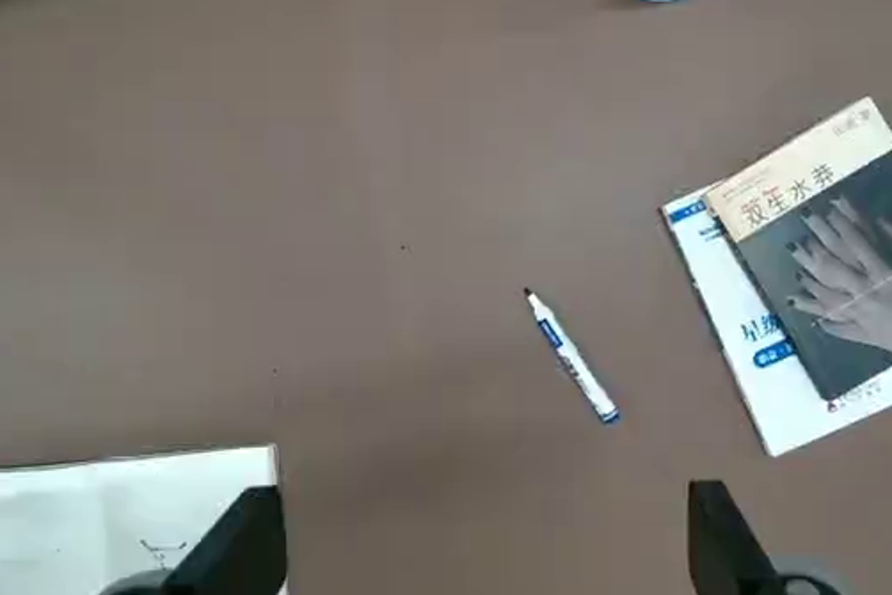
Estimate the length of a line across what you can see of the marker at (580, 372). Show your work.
Real size ≈ 13.8 cm
Edges: (525, 290), (613, 421)
Size in the image = √((613 - 525)² + (421 - 290)²) = 158 px
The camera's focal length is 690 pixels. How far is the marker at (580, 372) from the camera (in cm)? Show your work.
Depth = focal length × real size / size in the image = 690 × 13.8 / 158 = 60.3 cm
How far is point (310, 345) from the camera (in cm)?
60.5
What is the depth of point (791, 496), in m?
0.602
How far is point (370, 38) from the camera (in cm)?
61.8
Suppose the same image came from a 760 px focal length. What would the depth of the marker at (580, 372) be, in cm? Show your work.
Depth = focal length × real size / size in the image = 760 × 13.8 / 158 = 66.4 cm
